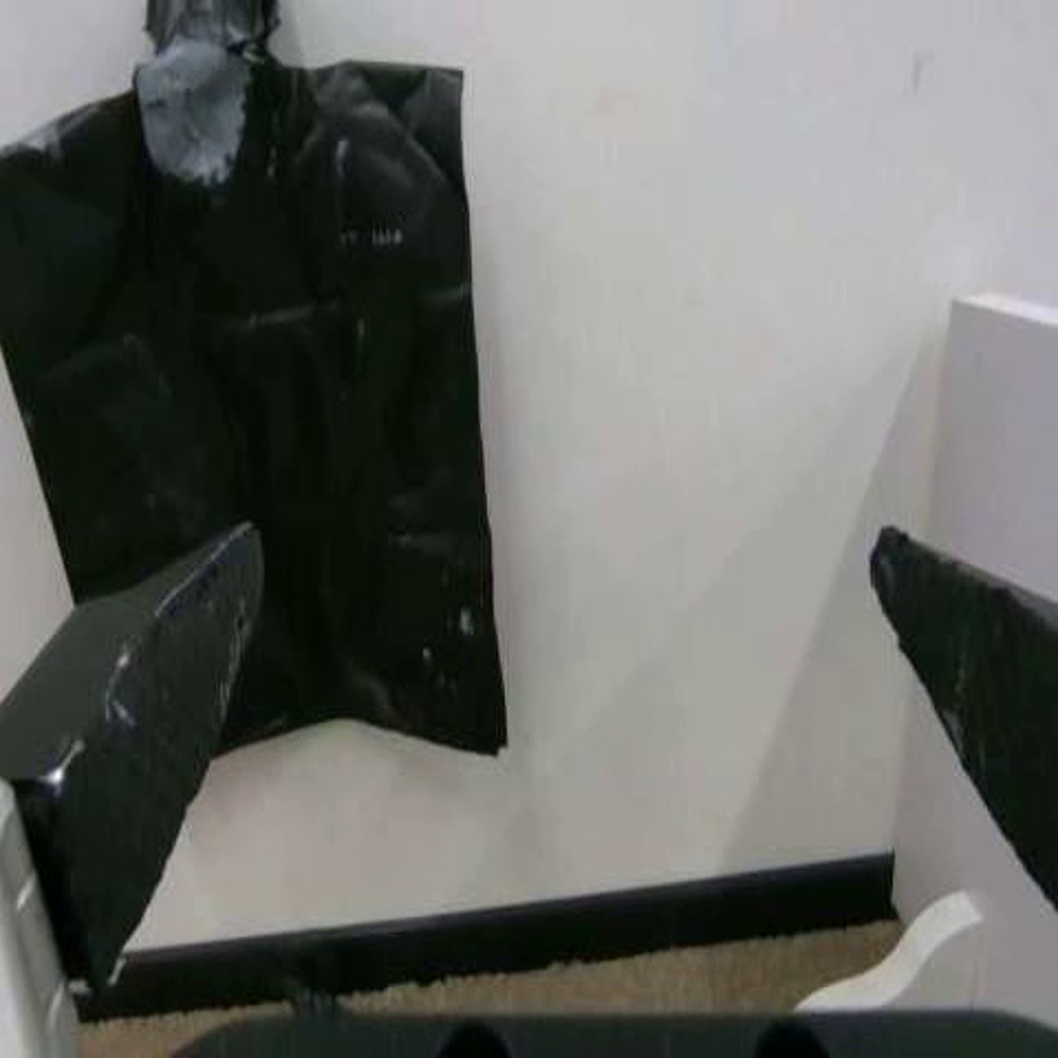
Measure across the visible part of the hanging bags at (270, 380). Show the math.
Physical span: about 29.1 cm
Opposite edges: (17, 398), (477, 366)
Apparent span = sqrt((477 - 17)^2 + (398 - 366)^2) = 461 px
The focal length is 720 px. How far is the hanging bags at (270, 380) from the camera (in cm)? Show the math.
Depth = focal length * physical span / apparent span = 720 * 29.1 / 461 = 45.4 cm
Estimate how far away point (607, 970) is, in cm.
63.9
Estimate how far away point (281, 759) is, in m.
0.591
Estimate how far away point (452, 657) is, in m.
0.510
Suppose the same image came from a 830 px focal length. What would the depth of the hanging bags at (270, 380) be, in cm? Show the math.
Depth = focal length * physical span / apparent span = 830 * 29.1 / 461 = 52.4 cm
